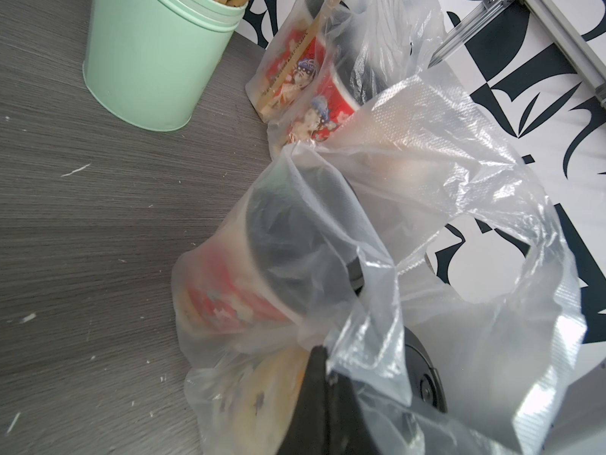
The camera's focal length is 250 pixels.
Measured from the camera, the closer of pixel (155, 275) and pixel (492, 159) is pixel (492, 159).
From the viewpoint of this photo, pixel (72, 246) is 215 mm away.
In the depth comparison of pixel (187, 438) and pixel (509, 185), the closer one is pixel (509, 185).
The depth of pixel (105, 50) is 226 mm.
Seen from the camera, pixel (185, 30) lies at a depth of 212 mm.
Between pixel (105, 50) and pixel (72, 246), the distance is 155 mm.
